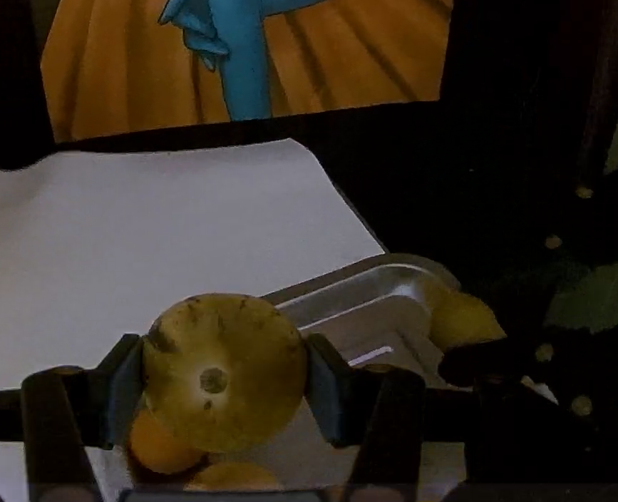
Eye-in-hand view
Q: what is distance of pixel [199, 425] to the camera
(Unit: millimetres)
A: Pixel [199, 425] sits about 137 millimetres away.
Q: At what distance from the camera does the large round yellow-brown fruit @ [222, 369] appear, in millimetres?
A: Maybe 136 millimetres.
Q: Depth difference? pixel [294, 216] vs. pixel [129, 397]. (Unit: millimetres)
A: 263 millimetres farther.
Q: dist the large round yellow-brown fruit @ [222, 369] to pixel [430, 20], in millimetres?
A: Around 739 millimetres, point to point.
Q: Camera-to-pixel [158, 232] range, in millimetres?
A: Close to 362 millimetres.
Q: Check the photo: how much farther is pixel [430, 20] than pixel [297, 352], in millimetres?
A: Close to 589 millimetres.
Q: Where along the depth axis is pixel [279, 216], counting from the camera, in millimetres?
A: 388 millimetres or so.
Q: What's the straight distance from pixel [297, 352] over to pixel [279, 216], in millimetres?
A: I get 248 millimetres.
